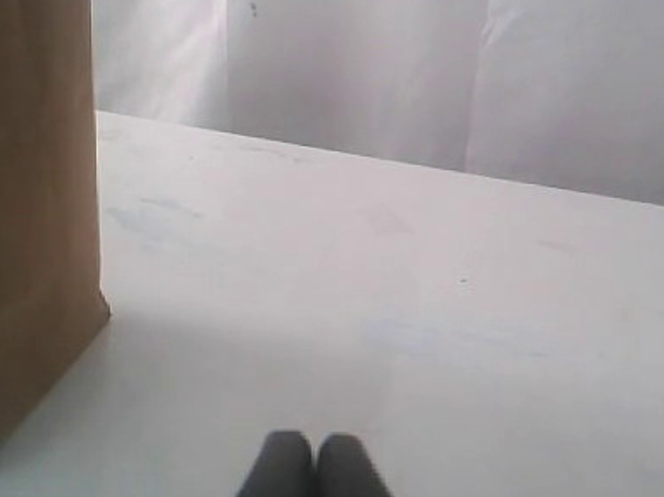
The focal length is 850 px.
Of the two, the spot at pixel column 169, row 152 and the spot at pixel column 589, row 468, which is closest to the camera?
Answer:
spot at pixel column 589, row 468
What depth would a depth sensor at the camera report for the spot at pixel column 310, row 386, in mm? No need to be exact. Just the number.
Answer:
445
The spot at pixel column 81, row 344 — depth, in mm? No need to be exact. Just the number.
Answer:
451
